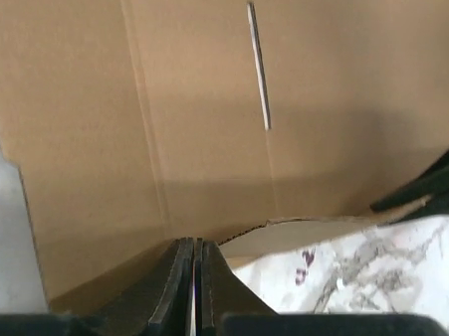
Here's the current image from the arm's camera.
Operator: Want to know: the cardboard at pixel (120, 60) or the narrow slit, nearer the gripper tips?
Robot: Closest is the cardboard.
